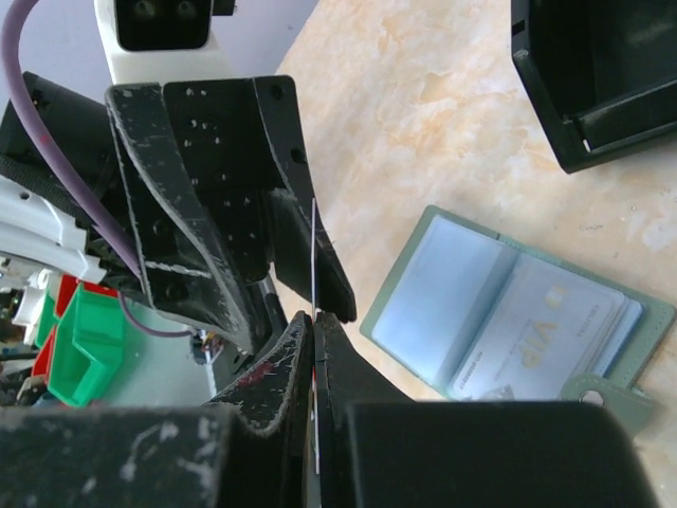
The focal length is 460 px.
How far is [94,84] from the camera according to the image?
24.26 inches

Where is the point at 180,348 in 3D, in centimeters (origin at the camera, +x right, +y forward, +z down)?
(-20.6, 58.9, 12.3)

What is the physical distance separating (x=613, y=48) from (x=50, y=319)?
1.053m

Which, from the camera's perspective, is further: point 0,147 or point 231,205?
point 0,147

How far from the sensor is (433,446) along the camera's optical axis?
3.2 cm

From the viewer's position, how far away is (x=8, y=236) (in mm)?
362

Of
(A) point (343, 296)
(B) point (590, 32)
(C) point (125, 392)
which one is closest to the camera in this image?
(A) point (343, 296)

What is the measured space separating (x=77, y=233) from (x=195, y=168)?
18.2 centimetres

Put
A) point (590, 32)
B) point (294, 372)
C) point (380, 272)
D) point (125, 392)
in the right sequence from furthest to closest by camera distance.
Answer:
point (125, 392) → point (380, 272) → point (590, 32) → point (294, 372)

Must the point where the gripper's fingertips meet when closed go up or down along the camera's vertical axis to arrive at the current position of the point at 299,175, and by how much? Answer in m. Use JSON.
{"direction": "up", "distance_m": 0.056}

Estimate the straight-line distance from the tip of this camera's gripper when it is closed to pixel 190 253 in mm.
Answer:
77

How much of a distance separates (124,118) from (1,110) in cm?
56.2

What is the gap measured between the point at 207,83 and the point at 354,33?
0.358 m

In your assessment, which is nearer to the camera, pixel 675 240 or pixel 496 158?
pixel 675 240

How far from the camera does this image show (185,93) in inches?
7.91

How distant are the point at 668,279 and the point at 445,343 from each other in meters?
0.116

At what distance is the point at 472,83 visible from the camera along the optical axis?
0.350 m

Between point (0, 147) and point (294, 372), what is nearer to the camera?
point (294, 372)

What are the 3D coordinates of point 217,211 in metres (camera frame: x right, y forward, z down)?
(-0.058, 0.217, -0.020)

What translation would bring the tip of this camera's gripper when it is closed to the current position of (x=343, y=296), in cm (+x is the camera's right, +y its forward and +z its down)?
(0.8, 2.4, -0.5)

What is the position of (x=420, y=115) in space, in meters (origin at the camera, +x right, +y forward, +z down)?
(0.068, 0.384, -0.115)

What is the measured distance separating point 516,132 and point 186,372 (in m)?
0.451

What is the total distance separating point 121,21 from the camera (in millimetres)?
191

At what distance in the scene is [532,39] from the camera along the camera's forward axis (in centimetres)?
21.6

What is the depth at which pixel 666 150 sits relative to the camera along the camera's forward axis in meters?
0.231

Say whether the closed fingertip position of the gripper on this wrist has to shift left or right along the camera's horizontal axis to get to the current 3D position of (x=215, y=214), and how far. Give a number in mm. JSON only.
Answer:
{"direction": "left", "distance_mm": 52}

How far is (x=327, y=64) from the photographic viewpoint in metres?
0.538
